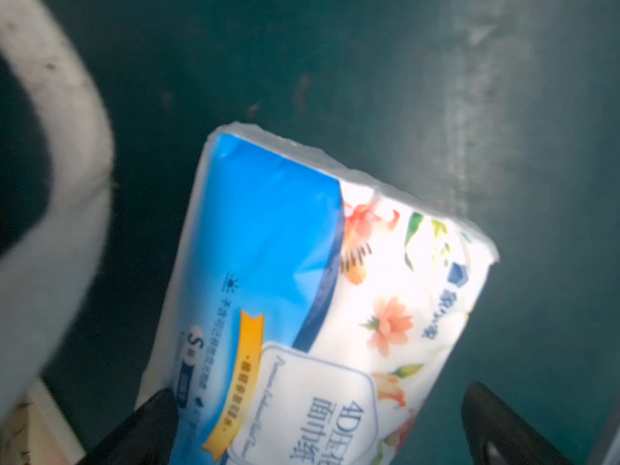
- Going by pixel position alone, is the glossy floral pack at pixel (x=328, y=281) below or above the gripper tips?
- above
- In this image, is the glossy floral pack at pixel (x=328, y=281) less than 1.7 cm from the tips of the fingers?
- no
